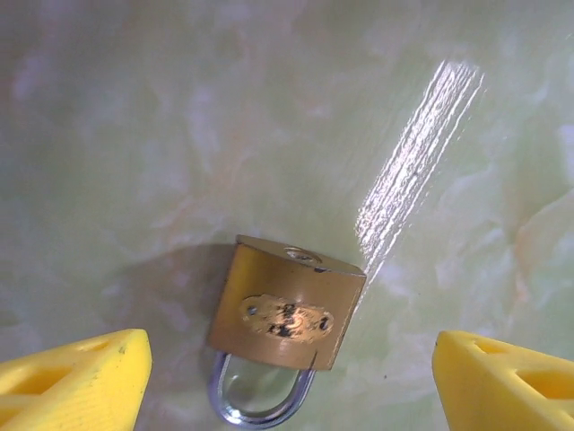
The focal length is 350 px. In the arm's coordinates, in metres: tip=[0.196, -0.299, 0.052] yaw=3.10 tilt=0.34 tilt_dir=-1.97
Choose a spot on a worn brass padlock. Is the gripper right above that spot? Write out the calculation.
Worn brass padlock: pixel (290, 296)
Going straight down, the gripper lands at: (283, 293)
Gap right in the image ≈ 0.002 m
Gap up in the image ≈ -0.002 m
Image right, in the arm's axes = (cos(yaw), sin(yaw)) = (cos(3.10), sin(3.10)) = (-0.999, 0.042)
Image up, in the arm's axes = (-sin(yaw), cos(yaw)) = (-0.042, -0.999)
Move = gap right · image right + gap up · image up = 0.002 · (-0.999, 0.042) + (-0.002) · (-0.042, -0.999) = (-0.002, 0.002) m
Target = tip + move = (0.196, -0.299) + (-0.002, 0.002) = (0.194, -0.297) m
Distance to move = √((-0.002)² + 0.002²) = 0.003 m
Lined up (within 0.02 m)? 0.003 < 0.02, so yes
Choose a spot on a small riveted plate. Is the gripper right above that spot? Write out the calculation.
Small riveted plate: pixel (272, 316)
Going straight down, the gripper lands at: (283, 293)
Gap right in the image ≈ -0.004 m
Gap up in the image ≈ -0.008 m
Image right, in the arm's axes = (cos(yaw), sin(yaw)) = (cos(3.10), sin(3.10)) = (-0.999, 0.042)
Image up, in the arm's axes = (-sin(yaw), cos(yaw)) = (-0.042, -0.999)
Move = gap right · image right + gap up · image up = -0.004 · (-0.999, 0.042) + (-0.008) · (-0.042, -0.999) = (0.004, 0.008) m
Target = tip + move = (0.196, -0.299) + (0.004, 0.008) = (0.200, -0.291) m
Distance to move = √(0.004² + 0.008²) = 0.009 m
Lined up (within 0.02 m)? 0.009 < 0.02, so yes
